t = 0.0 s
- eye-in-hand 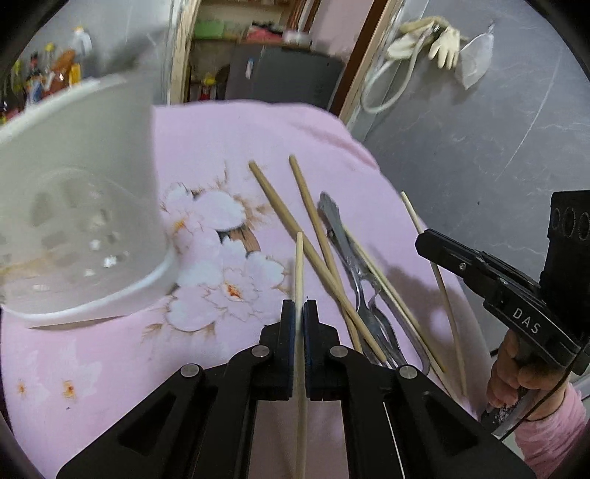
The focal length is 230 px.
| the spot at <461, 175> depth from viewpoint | 579 millimeters |
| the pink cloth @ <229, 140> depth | 258 millimeters |
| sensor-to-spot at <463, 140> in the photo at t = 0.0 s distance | 535 millimeters |
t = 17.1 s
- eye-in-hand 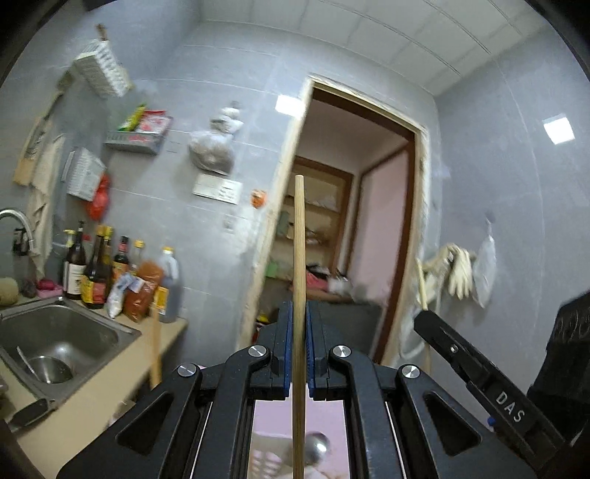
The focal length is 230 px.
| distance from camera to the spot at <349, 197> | 2217 millimeters |
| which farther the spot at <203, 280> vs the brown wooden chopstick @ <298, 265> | the spot at <203, 280> |
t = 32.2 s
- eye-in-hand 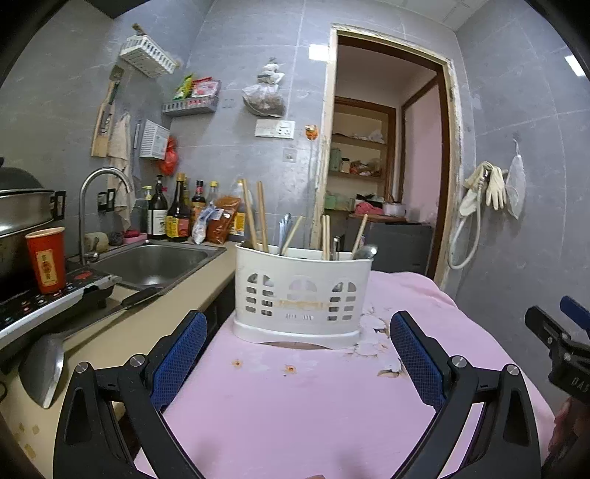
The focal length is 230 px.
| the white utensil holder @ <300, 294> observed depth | 272 millimeters |
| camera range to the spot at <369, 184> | 2212 millimeters |
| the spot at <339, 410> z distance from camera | 180 millimeters |
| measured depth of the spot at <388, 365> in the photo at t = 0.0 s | 138 millimeters |
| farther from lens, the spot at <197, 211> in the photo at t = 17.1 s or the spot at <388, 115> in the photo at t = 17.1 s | the spot at <388, 115> in the photo at t = 17.1 s |
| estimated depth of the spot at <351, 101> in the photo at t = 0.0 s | 799 millimeters |
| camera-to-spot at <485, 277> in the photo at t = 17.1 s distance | 617 millimeters |
